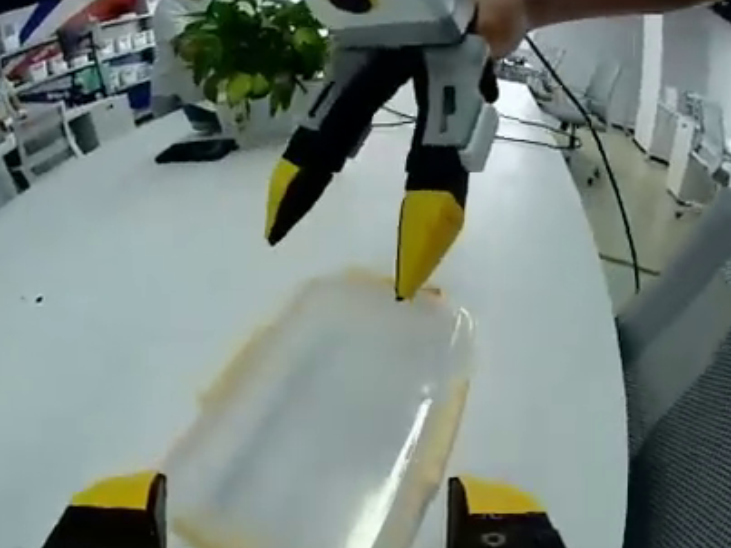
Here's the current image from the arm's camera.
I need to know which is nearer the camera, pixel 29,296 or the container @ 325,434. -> The container @ 325,434 is nearer the lens.
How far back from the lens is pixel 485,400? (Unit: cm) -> About 24.8 cm.
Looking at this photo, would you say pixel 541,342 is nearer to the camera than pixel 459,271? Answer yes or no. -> yes
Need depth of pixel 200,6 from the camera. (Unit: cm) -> I'd estimate 124.0 cm.
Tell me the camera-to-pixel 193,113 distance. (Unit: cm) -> Looks like 77.5 cm.
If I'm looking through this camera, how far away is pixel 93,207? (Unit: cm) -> It's about 52.1 cm away.
